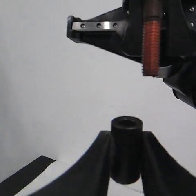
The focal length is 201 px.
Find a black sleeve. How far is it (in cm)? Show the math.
Pixel: (127, 153)
Edges: (127, 116), (127, 184)
Span in pixels = 184 - 116 = 68 px
Actual span ≈ 3.6 cm
Depth = focal length · actual span / span in pixels = 201 · 3.6 / 68 = 10.6 cm
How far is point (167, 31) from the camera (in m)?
0.135
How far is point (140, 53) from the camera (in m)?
0.153
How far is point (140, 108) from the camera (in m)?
0.711
